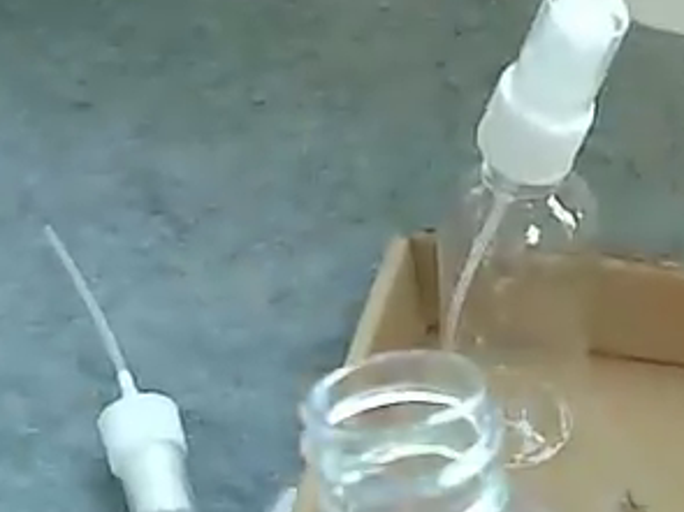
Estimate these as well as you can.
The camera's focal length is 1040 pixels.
Between the spot at pixel (x=54, y=121) and the spot at pixel (x=492, y=350), which is at greater depth? the spot at pixel (x=54, y=121)
Tell me: the spot at pixel (x=369, y=181) or the spot at pixel (x=678, y=469), which is nearer the camera? the spot at pixel (x=678, y=469)
Distance of the spot at pixel (x=277, y=420) from the lens? A rough figure will do. 0.33m
Say the depth of the spot at pixel (x=188, y=489). A rough figure will do. 0.30m
Is the spot at pixel (x=212, y=184) more than 0.2m from where the picture was taken? yes
